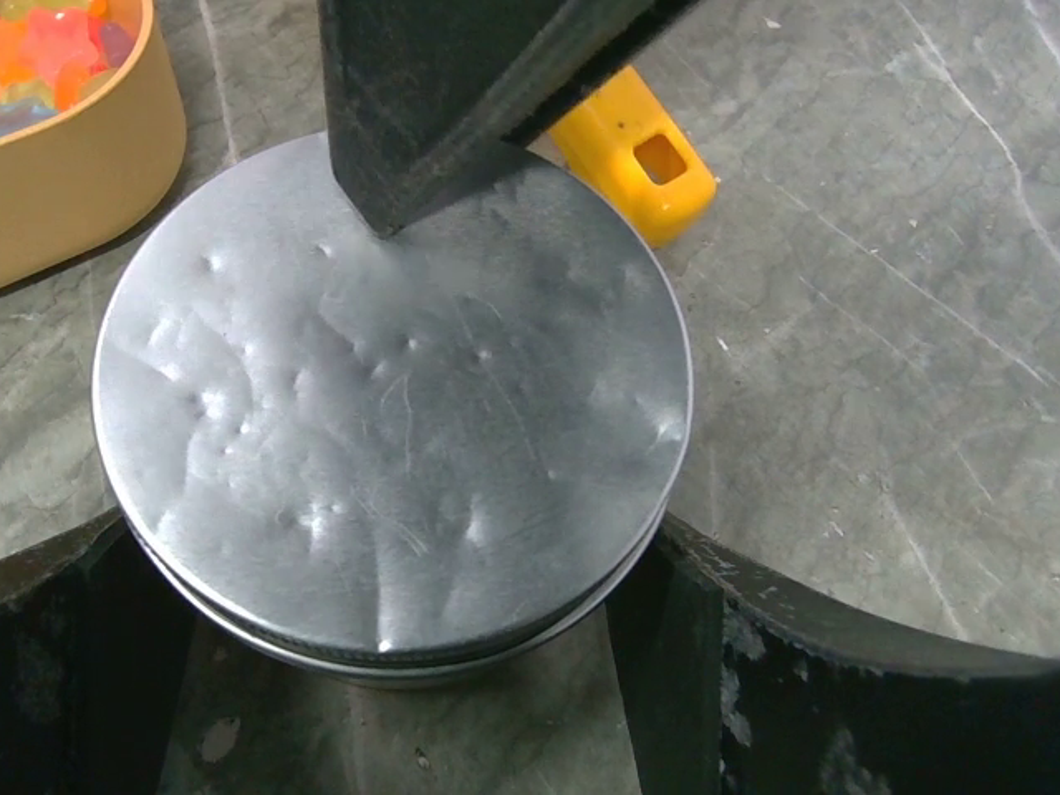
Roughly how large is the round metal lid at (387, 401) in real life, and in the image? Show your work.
Physical span ≈ 7.8 cm
Edge pixels: (93, 381), (688, 422)
Span in the image = √((688 − 93)² + (422 − 381)²) = 596 px
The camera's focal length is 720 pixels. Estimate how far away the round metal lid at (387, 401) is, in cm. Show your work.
Distance from the camera = focal length × physical span / span in the image = 720 × 7.8 / 596 = 9.4 cm
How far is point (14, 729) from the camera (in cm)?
7.5
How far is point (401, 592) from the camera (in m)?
0.08
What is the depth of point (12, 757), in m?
0.07
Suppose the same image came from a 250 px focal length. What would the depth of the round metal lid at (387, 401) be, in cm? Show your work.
Distance from the camera = focal length × physical span / span in the image = 250 × 7.8 / 596 = 3.3 cm
